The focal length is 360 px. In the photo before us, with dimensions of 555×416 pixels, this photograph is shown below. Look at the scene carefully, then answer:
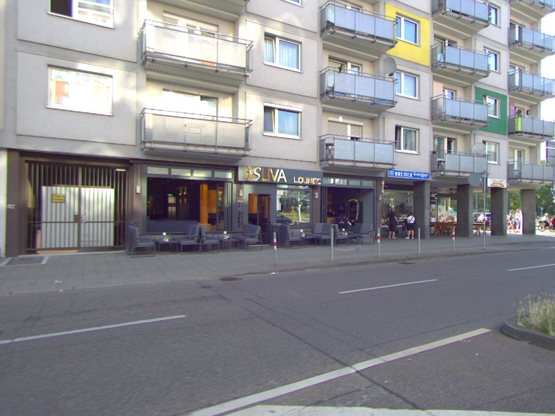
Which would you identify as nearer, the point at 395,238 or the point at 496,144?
the point at 395,238

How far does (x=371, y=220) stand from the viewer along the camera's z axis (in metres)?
18.1

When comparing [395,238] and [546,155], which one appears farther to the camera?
[546,155]

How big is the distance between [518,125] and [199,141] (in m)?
21.1

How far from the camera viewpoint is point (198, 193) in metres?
19.0

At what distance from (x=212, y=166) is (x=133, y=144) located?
2.93 meters

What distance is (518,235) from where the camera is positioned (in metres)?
20.8

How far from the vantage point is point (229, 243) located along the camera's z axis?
14504 mm

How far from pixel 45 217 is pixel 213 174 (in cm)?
571

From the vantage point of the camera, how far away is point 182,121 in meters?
12.6

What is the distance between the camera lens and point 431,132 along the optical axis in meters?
20.6

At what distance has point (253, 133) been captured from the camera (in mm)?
14625

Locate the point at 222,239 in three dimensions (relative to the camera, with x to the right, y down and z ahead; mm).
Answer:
(-2162, 1204, 14301)

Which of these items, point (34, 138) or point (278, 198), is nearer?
point (34, 138)

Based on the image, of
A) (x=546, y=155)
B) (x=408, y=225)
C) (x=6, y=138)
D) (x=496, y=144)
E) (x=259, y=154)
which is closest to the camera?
(x=6, y=138)

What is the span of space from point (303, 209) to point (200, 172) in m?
5.12

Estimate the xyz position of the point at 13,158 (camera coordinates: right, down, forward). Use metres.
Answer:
(-8.00, -1.44, 11.16)

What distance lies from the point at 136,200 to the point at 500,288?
11.1 meters

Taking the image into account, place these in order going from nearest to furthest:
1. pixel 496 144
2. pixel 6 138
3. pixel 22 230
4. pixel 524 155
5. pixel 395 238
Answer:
pixel 6 138
pixel 22 230
pixel 395 238
pixel 496 144
pixel 524 155

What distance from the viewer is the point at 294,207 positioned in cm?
1832

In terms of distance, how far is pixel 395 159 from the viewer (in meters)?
18.4

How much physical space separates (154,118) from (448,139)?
1830 centimetres

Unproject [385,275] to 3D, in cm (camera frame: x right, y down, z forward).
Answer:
(267, 160, 882)
